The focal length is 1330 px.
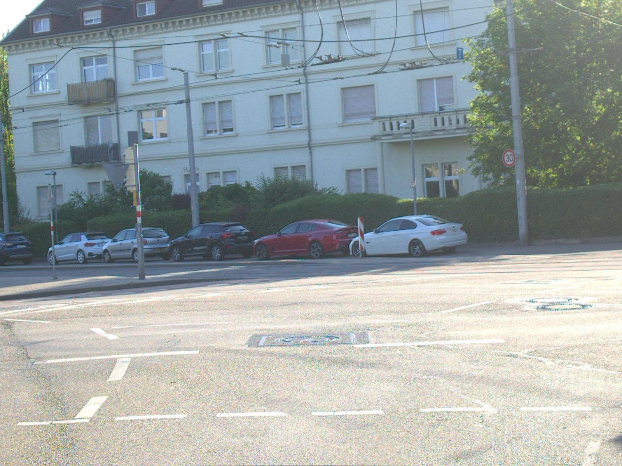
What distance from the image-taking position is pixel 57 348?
568 inches

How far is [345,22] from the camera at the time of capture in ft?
232

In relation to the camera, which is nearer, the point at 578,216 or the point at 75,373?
the point at 75,373

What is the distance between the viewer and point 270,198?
60.4 meters

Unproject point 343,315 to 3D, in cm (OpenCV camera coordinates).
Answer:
(41, 105, 1713)

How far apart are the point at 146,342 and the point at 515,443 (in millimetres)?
6958

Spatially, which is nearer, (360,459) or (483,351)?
(360,459)

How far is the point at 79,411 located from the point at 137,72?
69033 mm

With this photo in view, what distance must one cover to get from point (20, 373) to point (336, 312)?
582cm

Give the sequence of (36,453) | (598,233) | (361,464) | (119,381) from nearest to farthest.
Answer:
(361,464)
(36,453)
(119,381)
(598,233)

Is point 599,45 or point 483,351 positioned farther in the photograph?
point 599,45

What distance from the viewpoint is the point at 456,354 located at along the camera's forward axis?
12.6m

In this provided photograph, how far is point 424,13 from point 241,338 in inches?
2196

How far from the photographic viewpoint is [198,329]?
1589cm

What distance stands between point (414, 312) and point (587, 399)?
7.15m

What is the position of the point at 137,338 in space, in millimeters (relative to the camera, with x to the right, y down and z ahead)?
(-1957, 1178, 14945)

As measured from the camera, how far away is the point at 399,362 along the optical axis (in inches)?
481

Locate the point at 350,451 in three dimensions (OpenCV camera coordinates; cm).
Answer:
(24, 134, 819)

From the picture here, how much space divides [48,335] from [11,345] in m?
0.84

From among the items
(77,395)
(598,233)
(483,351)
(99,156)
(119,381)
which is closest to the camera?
(77,395)

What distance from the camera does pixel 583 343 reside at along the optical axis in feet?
43.5

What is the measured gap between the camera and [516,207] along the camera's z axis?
45.9 m

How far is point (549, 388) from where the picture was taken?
10438 mm
